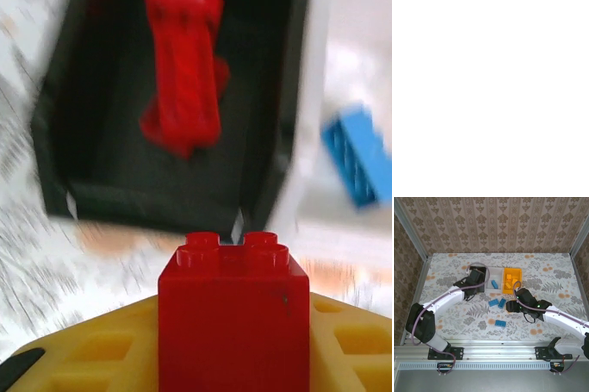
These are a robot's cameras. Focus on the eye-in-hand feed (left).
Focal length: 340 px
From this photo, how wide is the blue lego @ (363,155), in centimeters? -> 3.7 centimeters
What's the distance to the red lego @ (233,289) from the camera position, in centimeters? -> 6.9 centimeters
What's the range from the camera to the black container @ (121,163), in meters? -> 0.223 meters
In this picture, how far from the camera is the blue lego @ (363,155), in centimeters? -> 20.9 centimeters
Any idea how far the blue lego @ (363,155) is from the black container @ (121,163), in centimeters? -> 15.6 centimeters
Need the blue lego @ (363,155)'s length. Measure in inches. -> 2.5 inches
